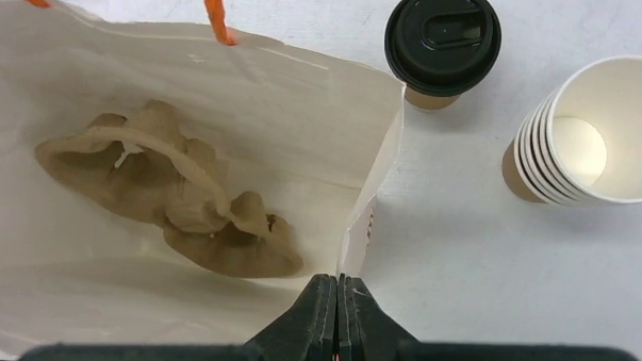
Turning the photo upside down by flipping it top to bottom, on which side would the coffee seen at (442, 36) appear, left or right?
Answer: right
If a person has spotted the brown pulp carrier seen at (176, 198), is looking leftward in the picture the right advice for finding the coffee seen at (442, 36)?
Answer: no
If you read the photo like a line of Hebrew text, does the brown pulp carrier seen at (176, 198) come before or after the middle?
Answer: after
